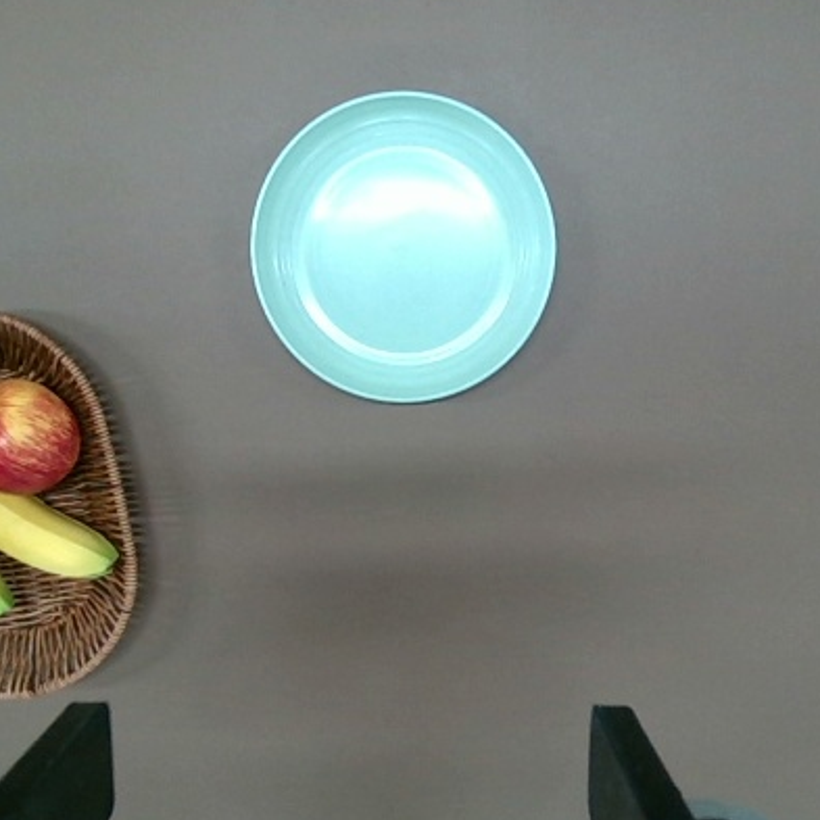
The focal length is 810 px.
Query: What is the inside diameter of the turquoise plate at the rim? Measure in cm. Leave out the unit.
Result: 19
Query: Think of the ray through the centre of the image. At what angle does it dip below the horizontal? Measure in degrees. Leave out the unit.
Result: 82
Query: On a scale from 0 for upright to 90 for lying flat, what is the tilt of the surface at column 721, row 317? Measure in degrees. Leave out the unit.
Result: 90
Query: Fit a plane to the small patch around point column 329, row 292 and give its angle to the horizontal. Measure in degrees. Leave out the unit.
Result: 2
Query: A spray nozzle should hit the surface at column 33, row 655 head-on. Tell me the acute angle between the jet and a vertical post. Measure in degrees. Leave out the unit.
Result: 36
